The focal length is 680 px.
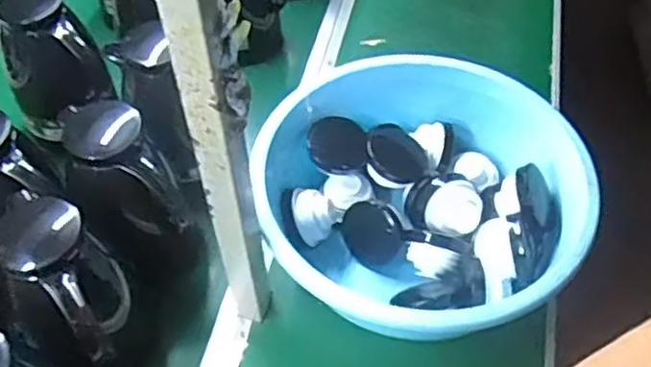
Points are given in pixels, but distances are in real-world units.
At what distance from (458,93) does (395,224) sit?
19.5 centimetres

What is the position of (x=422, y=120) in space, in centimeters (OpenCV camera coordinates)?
(12.6, -8.2, 88.5)

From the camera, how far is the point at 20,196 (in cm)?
65.7

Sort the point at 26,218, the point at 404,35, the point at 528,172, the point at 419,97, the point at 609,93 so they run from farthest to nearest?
the point at 609,93 > the point at 404,35 > the point at 419,97 > the point at 528,172 > the point at 26,218

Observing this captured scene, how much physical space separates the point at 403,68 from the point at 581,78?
1275 mm

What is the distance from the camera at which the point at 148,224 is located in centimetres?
77.7

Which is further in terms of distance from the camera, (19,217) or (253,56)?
(253,56)

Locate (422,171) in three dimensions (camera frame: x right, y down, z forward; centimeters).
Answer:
(11.9, -1.5, 83.5)

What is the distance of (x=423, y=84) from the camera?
865 mm

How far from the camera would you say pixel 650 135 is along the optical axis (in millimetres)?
2043

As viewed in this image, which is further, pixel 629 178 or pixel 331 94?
pixel 629 178

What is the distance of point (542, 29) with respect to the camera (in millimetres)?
1278

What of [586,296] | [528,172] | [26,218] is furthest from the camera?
[586,296]

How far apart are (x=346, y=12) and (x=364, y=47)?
0.259 feet

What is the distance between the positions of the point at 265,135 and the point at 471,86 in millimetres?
266

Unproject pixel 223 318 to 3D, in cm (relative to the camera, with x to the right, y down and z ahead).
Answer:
(-12.2, 16.0, 81.1)

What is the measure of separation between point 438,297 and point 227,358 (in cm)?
24.9

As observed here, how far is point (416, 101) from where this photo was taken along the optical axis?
87.6 centimetres

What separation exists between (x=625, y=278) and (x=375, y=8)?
1.525m

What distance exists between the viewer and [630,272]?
223.6cm

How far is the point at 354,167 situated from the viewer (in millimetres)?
826

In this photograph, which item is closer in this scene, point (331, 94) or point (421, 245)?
point (421, 245)

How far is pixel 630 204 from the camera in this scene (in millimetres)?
2174
